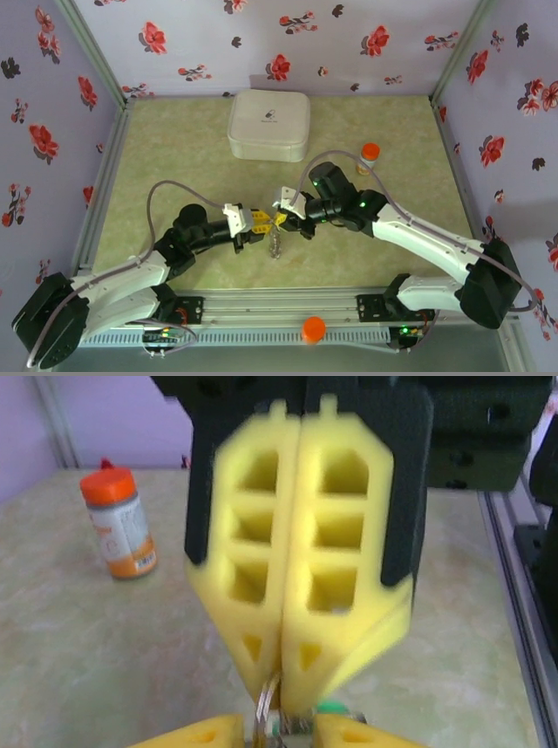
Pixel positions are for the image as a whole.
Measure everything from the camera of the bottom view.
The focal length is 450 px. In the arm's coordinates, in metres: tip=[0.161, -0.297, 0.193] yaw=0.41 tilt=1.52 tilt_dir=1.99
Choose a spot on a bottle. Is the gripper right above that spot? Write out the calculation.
Bottle: pixel (121, 523)
Spot straight below the gripper: (277, 707)
Gap right in the image ~ -0.170 m
Gap up in the image ~ 0.330 m
Image right, in the arm's axes = (cos(yaw), sin(yaw)) = (cos(0.41), sin(0.41)) = (0.917, 0.399)
Image up, in the arm's axes = (-sin(yaw), cos(yaw)) = (-0.399, 0.917)
Move = gap right * image right + gap up * image up = -0.170 * (0.917, 0.399) + 0.330 * (-0.399, 0.917) = (-0.288, 0.235) m
Target = tip + move = (0.161, -0.297) + (-0.288, 0.235) = (-0.127, -0.062) m
Distance to move = sqrt((-0.288)**2 + 0.235**2) = 0.372 m
Lined up (within 0.02 m)? 0.372 >= 0.02, so no
